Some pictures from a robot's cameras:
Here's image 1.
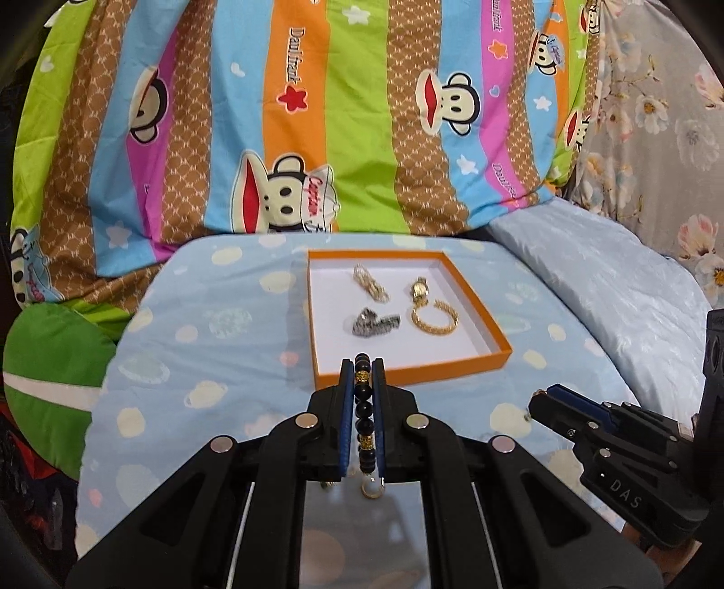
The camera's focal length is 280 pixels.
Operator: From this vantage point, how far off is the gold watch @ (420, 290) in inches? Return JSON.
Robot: {"answer_in": 14.4}
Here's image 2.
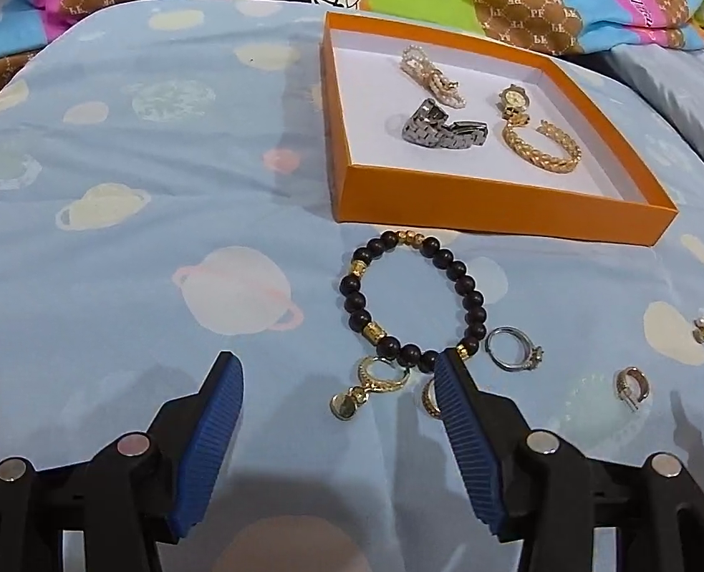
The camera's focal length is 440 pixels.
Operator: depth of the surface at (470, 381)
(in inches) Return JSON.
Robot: {"answer_in": 4.1}
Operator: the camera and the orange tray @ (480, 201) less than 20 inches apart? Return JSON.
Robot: {"answer": true}
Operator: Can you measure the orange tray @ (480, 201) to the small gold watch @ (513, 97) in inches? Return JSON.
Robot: {"answer_in": 6.3}
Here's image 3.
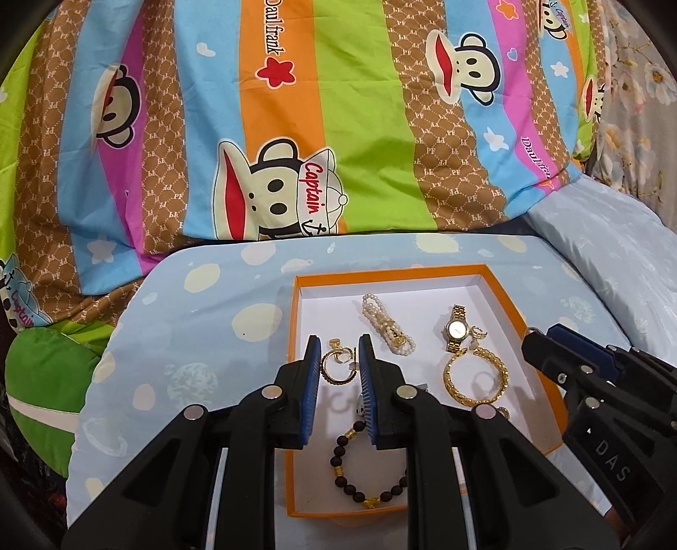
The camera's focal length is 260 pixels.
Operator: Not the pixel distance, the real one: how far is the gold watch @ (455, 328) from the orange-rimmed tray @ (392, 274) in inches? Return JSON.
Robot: {"answer_in": 3.2}
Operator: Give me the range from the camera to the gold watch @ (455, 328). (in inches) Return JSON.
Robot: {"answer_in": 8.5}
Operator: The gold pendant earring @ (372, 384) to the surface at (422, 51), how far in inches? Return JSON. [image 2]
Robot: {"answer_in": 11.4}
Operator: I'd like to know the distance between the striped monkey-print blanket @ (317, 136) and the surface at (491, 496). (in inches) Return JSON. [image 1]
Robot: {"answer_in": 23.2}
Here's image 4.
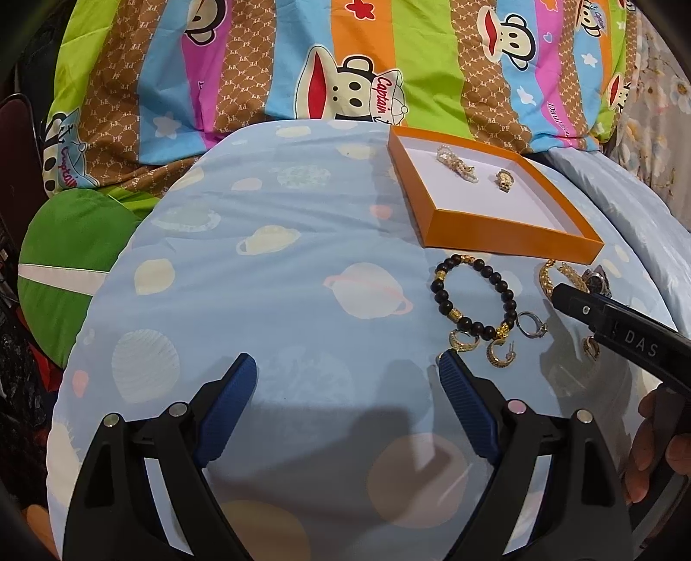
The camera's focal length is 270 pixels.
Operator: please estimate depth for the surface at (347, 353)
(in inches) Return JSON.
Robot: {"answer_in": 5.1}
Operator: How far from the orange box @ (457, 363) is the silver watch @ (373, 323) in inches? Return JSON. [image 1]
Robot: {"answer_in": 4.0}
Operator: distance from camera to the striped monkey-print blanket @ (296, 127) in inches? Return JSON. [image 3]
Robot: {"answer_in": 14.2}
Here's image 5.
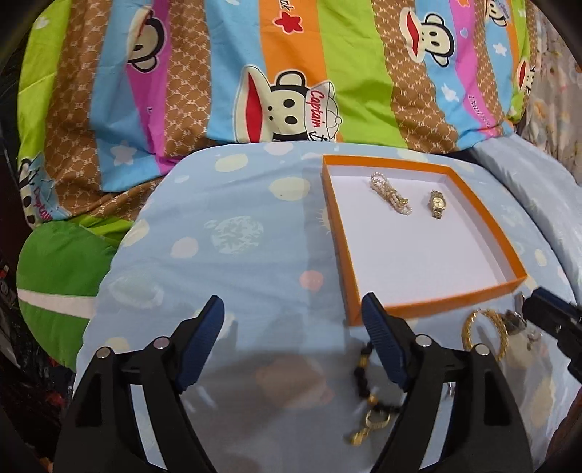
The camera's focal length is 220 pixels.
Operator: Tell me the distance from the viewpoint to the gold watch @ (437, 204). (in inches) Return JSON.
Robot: {"answer_in": 9.2}
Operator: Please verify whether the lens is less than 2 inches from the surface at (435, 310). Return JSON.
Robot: {"answer": false}
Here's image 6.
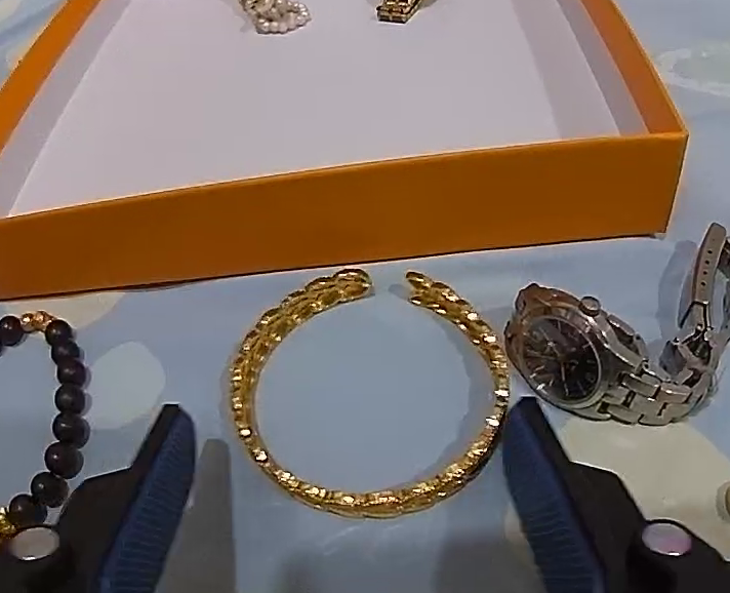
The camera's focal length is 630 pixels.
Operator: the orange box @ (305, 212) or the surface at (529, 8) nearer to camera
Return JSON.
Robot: {"answer": "orange box @ (305, 212)"}
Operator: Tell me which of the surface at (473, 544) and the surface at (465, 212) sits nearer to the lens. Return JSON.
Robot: {"answer": "surface at (473, 544)"}
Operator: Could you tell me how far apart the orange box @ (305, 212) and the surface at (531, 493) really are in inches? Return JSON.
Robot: {"answer_in": 3.1}
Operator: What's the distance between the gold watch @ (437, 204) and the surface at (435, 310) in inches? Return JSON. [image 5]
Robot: {"answer_in": 5.9}
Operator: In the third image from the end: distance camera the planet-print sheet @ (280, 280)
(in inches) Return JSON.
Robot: {"answer_in": 6.2}
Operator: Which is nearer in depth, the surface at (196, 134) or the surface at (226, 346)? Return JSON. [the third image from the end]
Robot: {"answer": "surface at (226, 346)"}
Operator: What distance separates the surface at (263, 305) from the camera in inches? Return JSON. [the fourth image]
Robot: {"answer_in": 5.7}
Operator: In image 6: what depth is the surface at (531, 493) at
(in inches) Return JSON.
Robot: {"answer_in": 4.0}
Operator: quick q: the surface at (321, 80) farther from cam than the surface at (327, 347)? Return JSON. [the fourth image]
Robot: {"answer": true}
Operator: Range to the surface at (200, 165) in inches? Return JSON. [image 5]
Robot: {"answer_in": 12.6}
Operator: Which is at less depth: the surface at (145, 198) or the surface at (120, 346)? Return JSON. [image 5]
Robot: {"answer": "surface at (120, 346)"}
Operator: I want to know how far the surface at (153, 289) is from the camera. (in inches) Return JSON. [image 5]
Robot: {"answer_in": 6.8}
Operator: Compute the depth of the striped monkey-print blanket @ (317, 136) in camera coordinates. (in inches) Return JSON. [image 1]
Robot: {"answer_in": 19.5}
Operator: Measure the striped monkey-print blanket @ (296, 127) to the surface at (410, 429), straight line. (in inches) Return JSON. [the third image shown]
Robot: {"answer_in": 16.4}
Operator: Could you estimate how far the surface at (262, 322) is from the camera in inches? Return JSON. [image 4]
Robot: {"answer_in": 5.4}
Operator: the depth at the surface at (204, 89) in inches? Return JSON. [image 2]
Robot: {"answer_in": 9.7}
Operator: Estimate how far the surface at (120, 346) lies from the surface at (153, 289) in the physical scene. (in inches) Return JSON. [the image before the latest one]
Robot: {"answer_in": 2.5}
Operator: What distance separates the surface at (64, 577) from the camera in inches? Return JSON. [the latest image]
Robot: {"answer_in": 2.8}
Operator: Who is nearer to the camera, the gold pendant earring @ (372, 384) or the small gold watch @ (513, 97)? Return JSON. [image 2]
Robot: {"answer": "gold pendant earring"}
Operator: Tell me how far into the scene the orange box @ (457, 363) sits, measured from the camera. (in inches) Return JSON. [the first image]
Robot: {"answer_in": 9.9}
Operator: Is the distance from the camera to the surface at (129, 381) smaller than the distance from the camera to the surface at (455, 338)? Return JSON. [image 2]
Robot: {"answer": true}
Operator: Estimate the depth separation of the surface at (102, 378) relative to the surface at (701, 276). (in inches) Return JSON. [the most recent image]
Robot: {"answer_in": 1.0}
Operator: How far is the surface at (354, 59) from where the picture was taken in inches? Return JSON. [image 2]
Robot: {"answer_in": 12.1}
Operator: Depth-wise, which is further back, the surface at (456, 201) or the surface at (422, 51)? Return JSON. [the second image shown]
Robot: {"answer": "surface at (422, 51)"}
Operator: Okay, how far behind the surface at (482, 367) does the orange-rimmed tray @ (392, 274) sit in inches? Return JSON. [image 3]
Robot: {"answer_in": 2.4}
